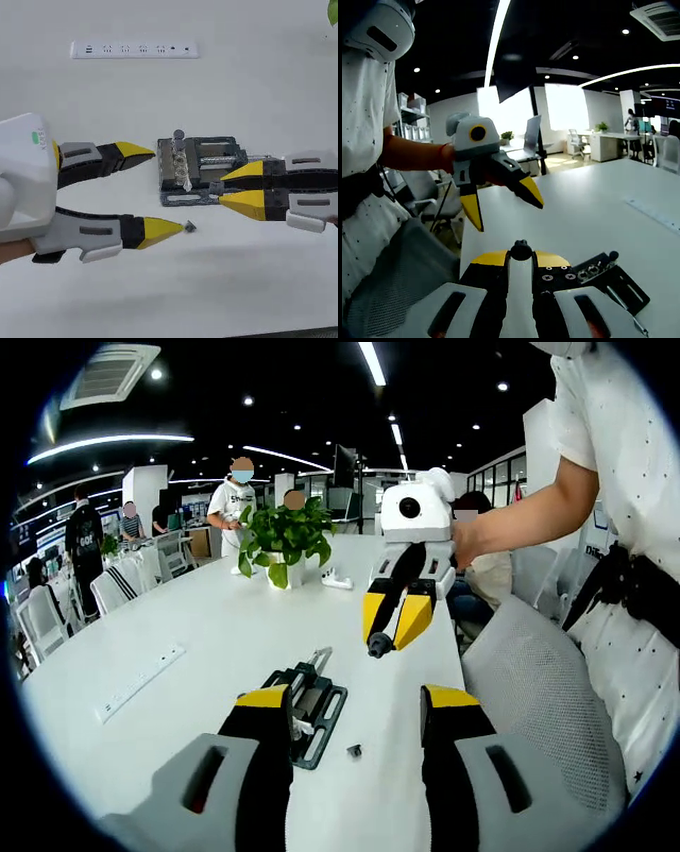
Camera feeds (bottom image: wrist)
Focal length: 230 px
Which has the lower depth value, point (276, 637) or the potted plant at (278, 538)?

Point (276, 637)

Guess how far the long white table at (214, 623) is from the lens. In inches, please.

About 20.5 inches

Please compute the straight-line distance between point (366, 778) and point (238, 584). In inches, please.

About 31.3 inches

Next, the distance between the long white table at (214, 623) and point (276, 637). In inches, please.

About 8.1 inches

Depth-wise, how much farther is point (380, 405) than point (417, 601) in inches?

About 97.2 inches

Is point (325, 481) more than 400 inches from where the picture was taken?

No

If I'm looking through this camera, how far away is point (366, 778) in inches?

About 7.8 inches

